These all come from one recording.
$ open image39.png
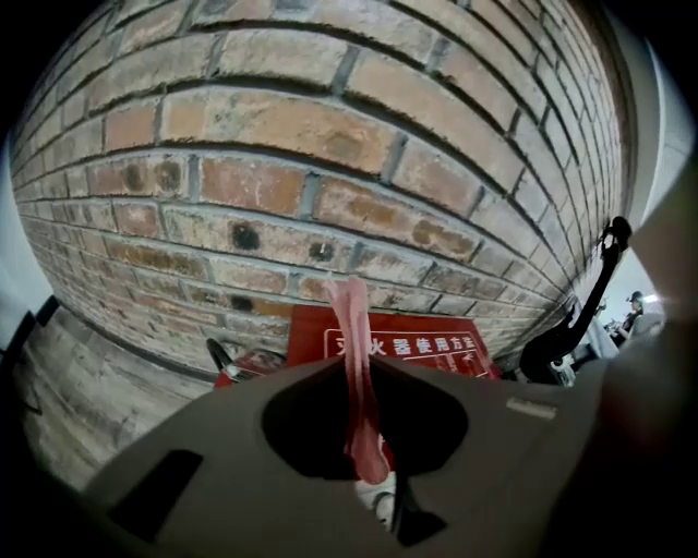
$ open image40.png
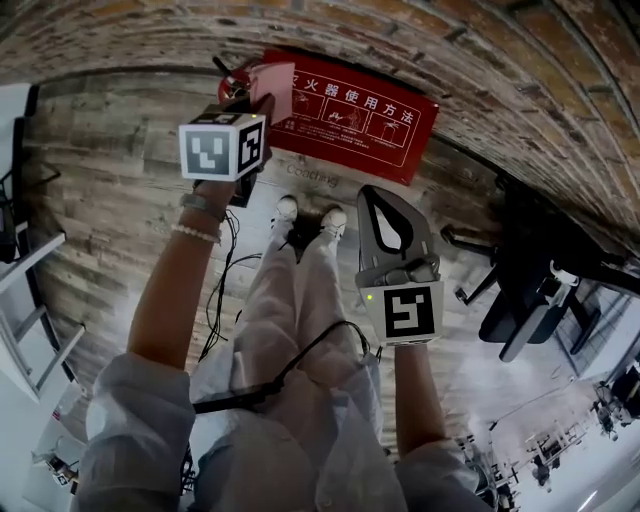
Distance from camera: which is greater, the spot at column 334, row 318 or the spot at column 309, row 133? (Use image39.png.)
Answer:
the spot at column 334, row 318
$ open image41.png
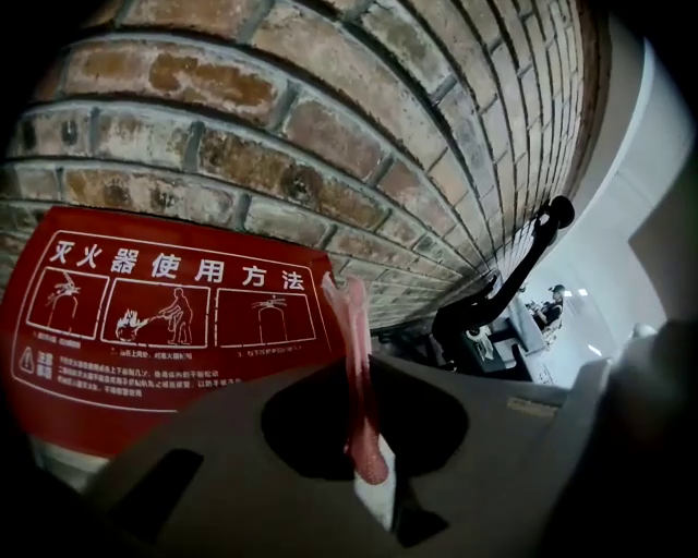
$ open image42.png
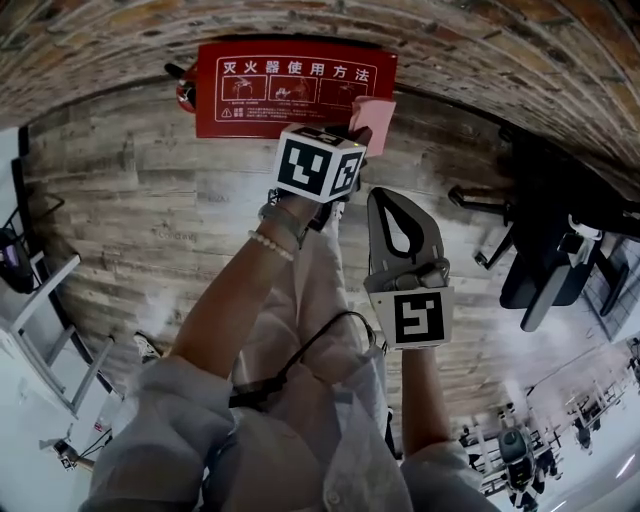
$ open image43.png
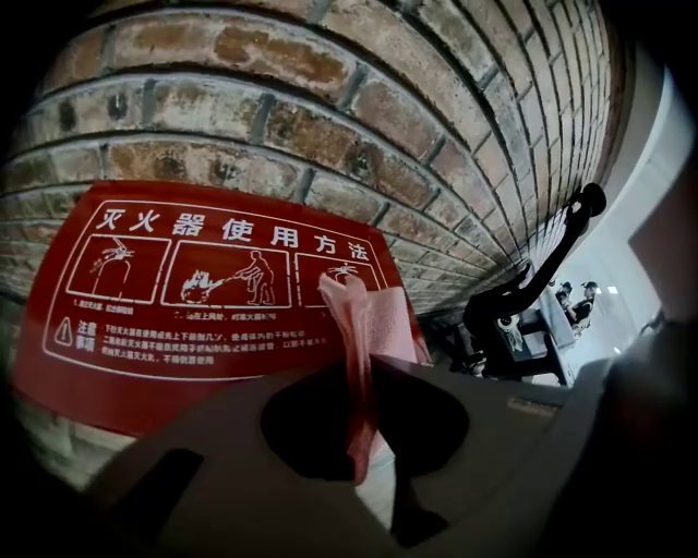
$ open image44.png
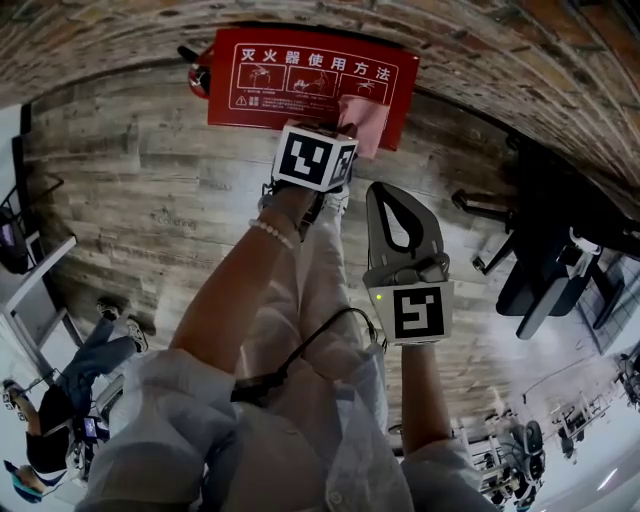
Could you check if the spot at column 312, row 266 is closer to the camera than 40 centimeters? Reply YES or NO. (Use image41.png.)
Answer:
YES
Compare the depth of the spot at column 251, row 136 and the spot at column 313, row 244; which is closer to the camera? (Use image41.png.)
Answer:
the spot at column 251, row 136
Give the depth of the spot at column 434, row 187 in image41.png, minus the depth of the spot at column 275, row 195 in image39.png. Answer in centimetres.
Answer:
8.4 centimeters
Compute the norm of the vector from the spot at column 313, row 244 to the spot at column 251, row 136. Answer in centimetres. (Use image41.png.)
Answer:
around 15.7 centimeters
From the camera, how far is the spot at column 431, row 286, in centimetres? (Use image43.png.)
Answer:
around 57.7 centimeters
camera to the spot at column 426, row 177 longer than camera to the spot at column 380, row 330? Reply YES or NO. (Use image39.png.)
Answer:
NO
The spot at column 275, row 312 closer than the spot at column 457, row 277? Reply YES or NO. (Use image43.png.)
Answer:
YES
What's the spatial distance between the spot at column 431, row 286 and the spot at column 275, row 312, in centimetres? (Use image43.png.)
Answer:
around 58.7 centimeters
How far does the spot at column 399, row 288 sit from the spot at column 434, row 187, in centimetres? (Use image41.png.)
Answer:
around 33.5 centimeters
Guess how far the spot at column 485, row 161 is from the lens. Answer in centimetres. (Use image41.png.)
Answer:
around 20.3 centimeters
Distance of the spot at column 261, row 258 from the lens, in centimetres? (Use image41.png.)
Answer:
around 15.6 centimeters
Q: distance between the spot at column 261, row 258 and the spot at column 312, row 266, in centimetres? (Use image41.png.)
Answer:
around 6.2 centimeters
